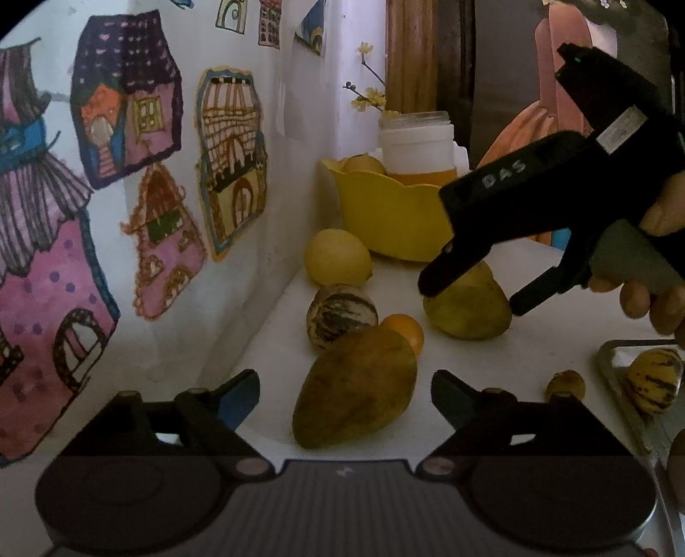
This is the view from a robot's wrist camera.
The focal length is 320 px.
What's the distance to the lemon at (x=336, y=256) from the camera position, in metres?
0.272 metres.
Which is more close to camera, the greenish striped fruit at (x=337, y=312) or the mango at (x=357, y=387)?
The mango.
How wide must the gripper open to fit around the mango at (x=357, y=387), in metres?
0.064 metres.
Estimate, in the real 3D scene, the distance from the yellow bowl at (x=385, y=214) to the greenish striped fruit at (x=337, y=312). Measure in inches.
5.8 inches.
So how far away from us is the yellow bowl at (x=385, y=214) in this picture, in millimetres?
300 millimetres.
